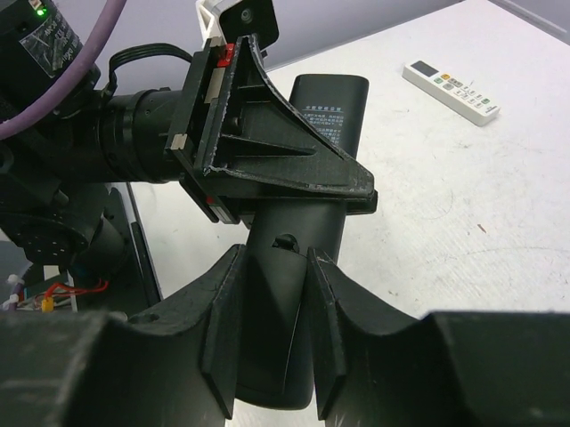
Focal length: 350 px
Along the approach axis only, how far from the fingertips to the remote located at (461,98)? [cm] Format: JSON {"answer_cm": 34.6}
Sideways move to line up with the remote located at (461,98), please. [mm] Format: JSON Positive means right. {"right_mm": 248}
